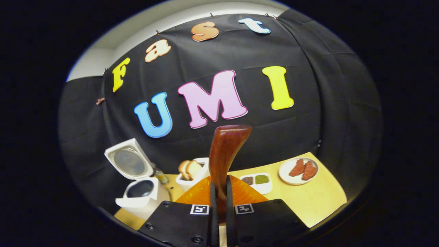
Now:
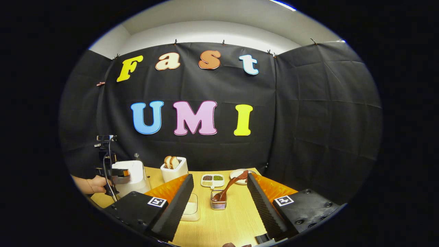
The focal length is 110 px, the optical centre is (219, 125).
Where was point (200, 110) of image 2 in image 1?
[215, 87]
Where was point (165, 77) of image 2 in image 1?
[159, 66]
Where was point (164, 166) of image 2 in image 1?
[181, 177]
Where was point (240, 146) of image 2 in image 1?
[285, 124]
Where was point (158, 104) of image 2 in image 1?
[160, 97]
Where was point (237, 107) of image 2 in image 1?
[265, 70]
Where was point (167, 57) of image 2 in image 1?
[154, 46]
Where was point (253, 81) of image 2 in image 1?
[269, 40]
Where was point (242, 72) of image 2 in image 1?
[252, 33]
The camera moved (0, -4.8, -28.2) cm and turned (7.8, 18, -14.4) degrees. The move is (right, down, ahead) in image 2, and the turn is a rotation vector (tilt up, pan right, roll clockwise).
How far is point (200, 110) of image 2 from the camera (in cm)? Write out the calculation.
Match in image 1: (215, 87)
Lens distortion: too large to triangulate
Depth: about 88.0 cm
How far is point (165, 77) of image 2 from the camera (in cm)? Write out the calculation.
Match in image 1: (159, 66)
Lens distortion: too large to triangulate
Depth: about 79.7 cm
